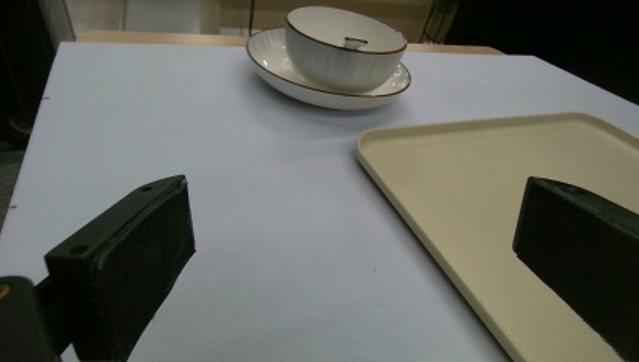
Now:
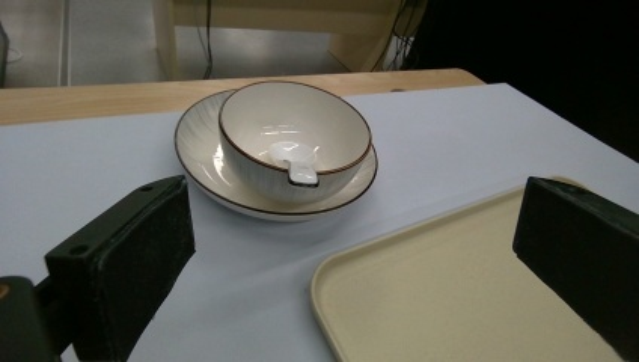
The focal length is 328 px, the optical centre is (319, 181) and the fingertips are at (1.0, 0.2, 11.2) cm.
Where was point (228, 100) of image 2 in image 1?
[294, 9]
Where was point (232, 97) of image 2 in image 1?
[296, 10]
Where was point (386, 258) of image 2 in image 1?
[419, 142]
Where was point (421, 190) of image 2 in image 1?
[450, 112]
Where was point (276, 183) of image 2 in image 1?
[331, 59]
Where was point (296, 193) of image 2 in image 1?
[346, 70]
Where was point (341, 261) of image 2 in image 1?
[381, 135]
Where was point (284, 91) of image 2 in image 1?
[336, 14]
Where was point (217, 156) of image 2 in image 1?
[284, 62]
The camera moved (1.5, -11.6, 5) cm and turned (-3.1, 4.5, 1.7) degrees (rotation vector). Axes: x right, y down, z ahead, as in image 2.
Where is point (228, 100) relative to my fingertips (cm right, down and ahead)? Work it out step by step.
In image 1: (294, 9)
Lens distortion: small
With the camera's turn undone = (294, 9) rotated by (3.1, -4.5, -1.7) degrees = (261, -15)
Shift in y = -15 − 100 = -115 px
Pixels from centre = -15 − 181 = -196 px
Depth = (focal length × move down − pixels from centre × move ahead) / shift = (328 × (-11.6) − (-196) × 5) / (-115) = (-3804.8 − (-980)) / (-115) = -2824.8 / (-115) = 24.6 cm
Right of the camera = (x − centre x) × depth / focal length = (228 − 319) × 24.6 / 328 = -6.8 cm
Down from the camera = (y − centre y) × depth / focal length = (100 − 181) × 24.6 / 328 = -6.1 cm
From the fingertips = (right, down, depth) − fingertips = (-6.8, -6.1, 24.6) − (1.0, 0.2, 11.2) = (-7.8, -6.3, 13.4) cm
Is that point where the fingertips would close? no
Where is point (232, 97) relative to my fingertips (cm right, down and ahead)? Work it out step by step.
In image 1: (296, 10)
Lens distortion: small
With the camera's turn undone = (296, 10) rotated by (3.1, -4.5, -1.7) degrees = (263, -14)
Shift in y = -14 − 97 = -111 px
Pixels from centre = -14 − 181 = -195 px
Depth = (focal length × move down − pixels from centre × move ahead) / shift = (328 × (-11.6) − (-195) × 5) / (-111) = (-3804.8 − (-975)) / (-111) = -2829.8 / (-111) = 25.5 cm
Right of the camera = (x − centre x) × depth / focal length = (232 − 319) × 25.5 / 328 = -6.8 cm
Down from the camera = (y − centre y) × depth / focal length = (97 − 181) × 25.5 / 328 = -6.5 cm
From the fingertips = (right, down, depth) − fingertips = (-6.8, -6.5, 25.5) − (1.0, 0.2, 11.2) = (-7.8, -6.7, 14.3) cm
Is that point where the fingertips would close? no
